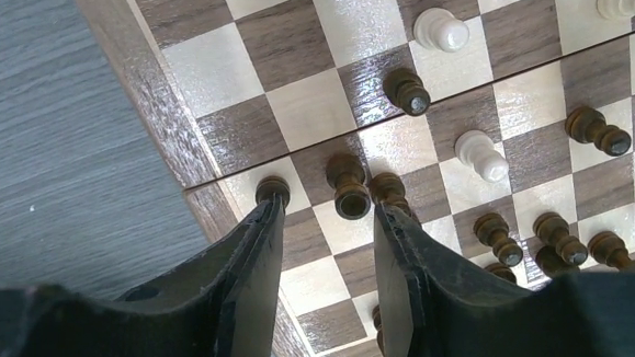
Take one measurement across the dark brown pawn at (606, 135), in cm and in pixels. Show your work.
True size ≈ 2.8 cm
Edges: (568, 116), (629, 147)
Size in pixels = √((629 − 568)² + (147 − 116)²) = 68 px
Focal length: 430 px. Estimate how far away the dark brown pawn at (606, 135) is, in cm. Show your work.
Depth = focal length × true size / size in pixels = 430 × 2.8 / 68 = 17.7 cm
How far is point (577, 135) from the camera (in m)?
0.188
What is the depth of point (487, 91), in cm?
18.3
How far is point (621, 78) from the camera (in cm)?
18.7
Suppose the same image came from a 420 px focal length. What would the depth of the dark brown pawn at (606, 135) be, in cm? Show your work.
Depth = focal length × true size / size in pixels = 420 × 2.8 / 68 = 17.3 cm
